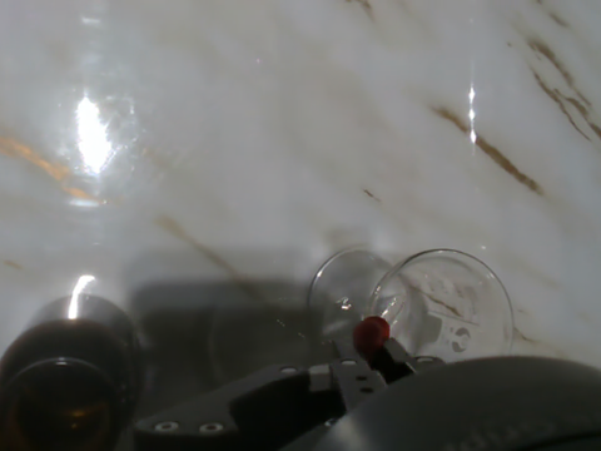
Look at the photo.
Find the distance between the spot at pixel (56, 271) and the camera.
11.0 in
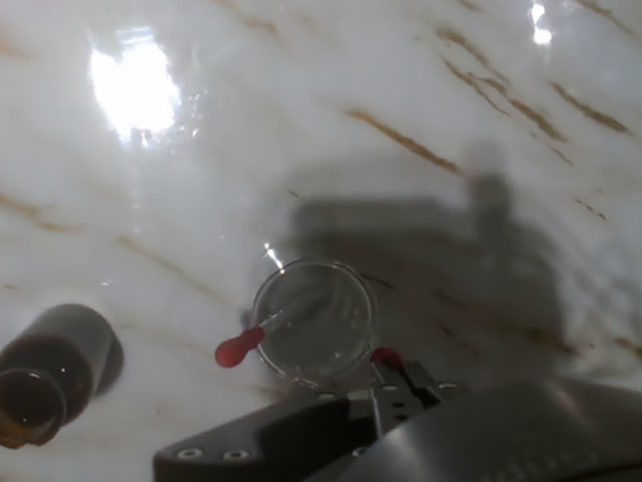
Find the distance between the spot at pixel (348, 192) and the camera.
16.3 in
